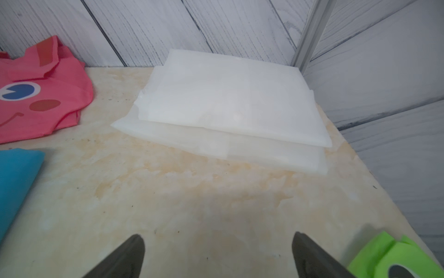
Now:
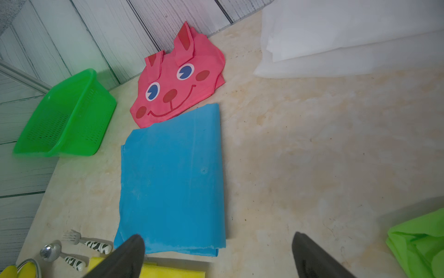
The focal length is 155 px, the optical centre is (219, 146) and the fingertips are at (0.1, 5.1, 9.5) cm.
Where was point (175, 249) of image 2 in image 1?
out of view
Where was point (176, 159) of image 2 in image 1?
out of view
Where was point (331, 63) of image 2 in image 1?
[195, 139]
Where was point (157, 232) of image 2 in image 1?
out of view
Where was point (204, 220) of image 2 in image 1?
out of view
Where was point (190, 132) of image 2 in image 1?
out of view
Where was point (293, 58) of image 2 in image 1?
[160, 123]
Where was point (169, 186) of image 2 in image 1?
out of view
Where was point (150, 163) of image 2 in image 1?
out of view
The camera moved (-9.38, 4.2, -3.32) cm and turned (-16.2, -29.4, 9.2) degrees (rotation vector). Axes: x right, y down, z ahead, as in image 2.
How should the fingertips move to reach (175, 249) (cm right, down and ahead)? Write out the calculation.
Match in image 1: out of view, so can't triangulate
Depth by eye ≈ 22.3 cm
Right of the camera ≈ -6.2 cm
Down from the camera ≈ 13.7 cm
From the fingertips = (right, down, depth) - fingertips = (-6.2, 13.7, 22.3) - (0.1, 5.1, 9.5) = (-6.3, 8.6, 12.8) cm
Between the fingers? no
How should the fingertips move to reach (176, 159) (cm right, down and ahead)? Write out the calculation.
Match in image 1: out of view, so can't triangulate
Depth by eye ≈ 28.4 cm
Right of the camera ≈ -7.7 cm
Down from the camera ≈ 2.2 cm
From the fingertips = (right, down, depth) - fingertips = (-7.7, 2.2, 28.4) - (0.1, 5.1, 9.5) = (-7.8, -2.9, 18.9) cm
Between the fingers? no
